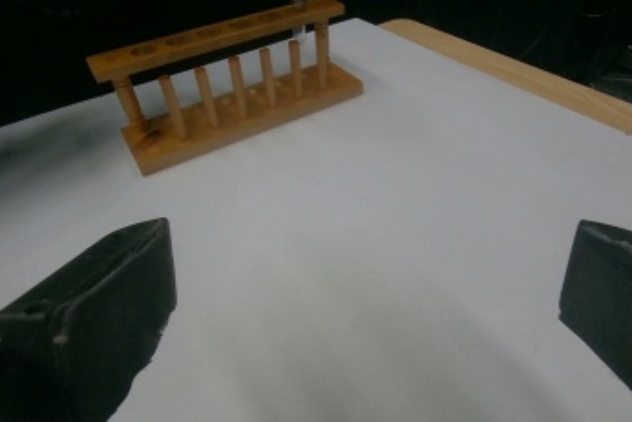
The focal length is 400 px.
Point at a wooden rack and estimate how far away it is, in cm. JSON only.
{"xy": [168, 137], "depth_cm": 36.4}
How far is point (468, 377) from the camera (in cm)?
21.2
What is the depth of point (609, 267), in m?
0.07
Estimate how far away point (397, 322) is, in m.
0.24
